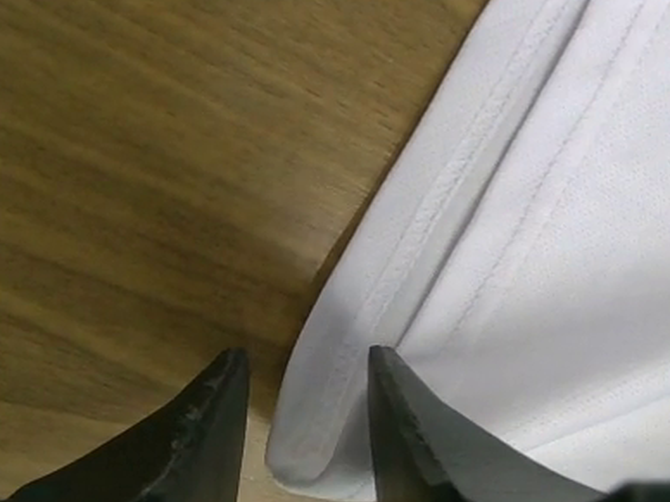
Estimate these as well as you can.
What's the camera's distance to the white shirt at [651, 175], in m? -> 0.173 meters.
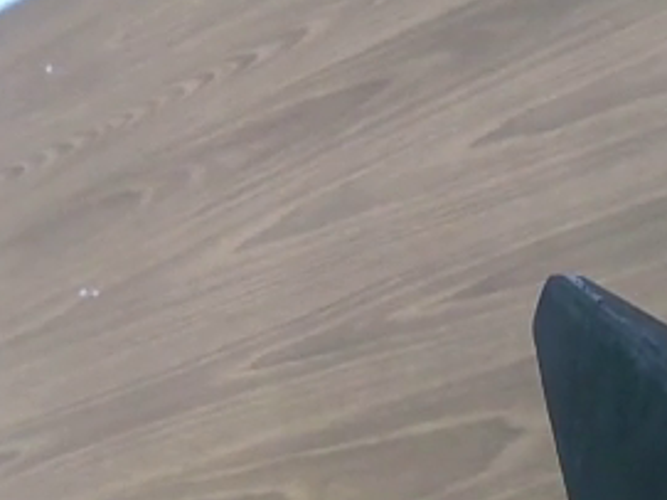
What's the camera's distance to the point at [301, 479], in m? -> 0.451 meters.
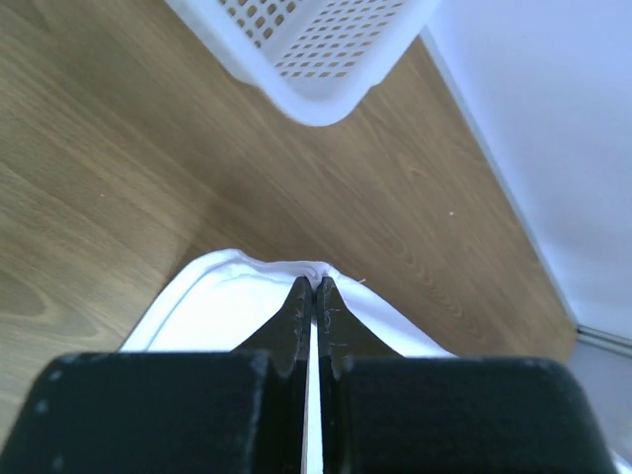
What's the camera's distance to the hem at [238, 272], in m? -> 0.316 meters.
